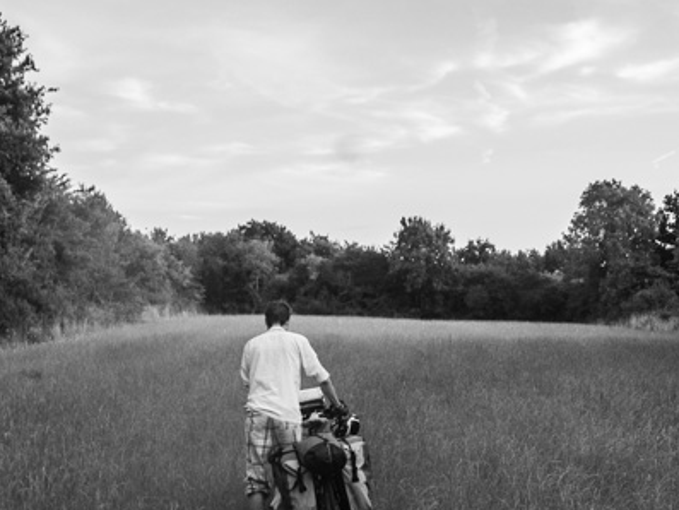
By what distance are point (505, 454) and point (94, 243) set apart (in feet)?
116

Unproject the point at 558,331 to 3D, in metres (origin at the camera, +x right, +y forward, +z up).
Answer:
(12.29, 39.80, -4.44)

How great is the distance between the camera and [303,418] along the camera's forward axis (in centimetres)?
578

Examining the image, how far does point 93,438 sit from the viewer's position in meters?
8.50

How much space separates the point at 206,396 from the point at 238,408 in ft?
4.81

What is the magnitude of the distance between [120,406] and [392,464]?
527cm

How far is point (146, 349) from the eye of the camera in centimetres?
2202

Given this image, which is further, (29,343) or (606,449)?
(29,343)

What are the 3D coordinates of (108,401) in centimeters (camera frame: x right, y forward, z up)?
(-361, 1135, -237)

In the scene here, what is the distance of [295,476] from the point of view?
5.45 m

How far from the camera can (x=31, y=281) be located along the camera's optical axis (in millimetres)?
29591

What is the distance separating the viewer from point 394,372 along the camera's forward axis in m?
15.5

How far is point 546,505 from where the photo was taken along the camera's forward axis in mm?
5645

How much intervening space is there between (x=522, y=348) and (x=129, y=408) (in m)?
15.2

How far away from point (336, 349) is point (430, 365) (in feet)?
15.7

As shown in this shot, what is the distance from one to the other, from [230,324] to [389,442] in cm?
3693

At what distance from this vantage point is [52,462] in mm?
7240

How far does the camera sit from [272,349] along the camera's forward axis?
5739 millimetres

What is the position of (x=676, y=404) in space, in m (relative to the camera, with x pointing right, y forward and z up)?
(5.05, 10.39, -2.27)
